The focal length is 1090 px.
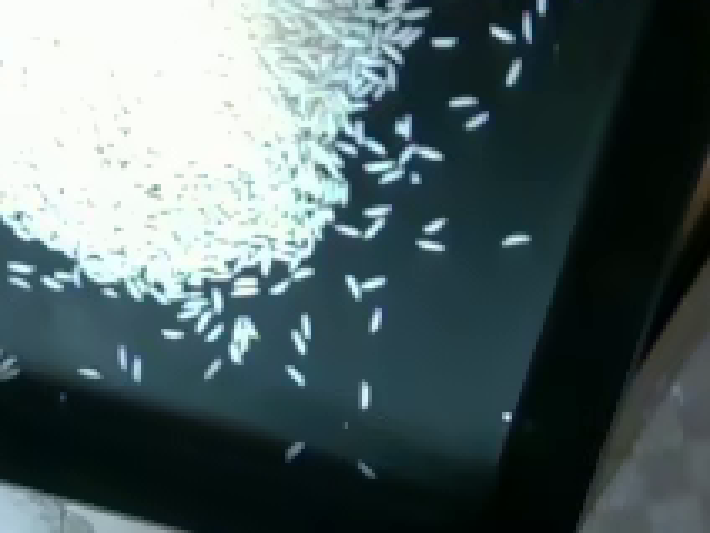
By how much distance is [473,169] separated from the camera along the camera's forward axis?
0.918 feet

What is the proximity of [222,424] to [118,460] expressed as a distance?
1.12 inches

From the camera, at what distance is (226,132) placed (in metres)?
0.27

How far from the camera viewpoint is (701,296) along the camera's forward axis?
0.28 meters

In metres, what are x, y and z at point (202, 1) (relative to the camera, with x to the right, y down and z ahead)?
(-0.038, -0.064, 0.270)

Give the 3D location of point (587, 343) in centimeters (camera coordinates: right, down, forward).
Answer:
(5.3, 1.9, 26.9)

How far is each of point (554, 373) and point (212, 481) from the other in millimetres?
89

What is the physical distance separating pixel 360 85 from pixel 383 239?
1.49 inches

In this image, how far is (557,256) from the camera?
28.4 centimetres

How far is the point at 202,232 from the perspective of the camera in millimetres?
274

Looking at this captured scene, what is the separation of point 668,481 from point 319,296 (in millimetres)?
100

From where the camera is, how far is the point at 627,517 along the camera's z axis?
29.1 cm

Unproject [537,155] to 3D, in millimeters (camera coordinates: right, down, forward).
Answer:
(43, -26, 281)

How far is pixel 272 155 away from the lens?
0.899 feet

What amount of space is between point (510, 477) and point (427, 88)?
0.10 metres

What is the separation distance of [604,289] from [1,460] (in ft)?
0.49

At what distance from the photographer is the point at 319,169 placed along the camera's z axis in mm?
276

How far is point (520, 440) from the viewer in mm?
282
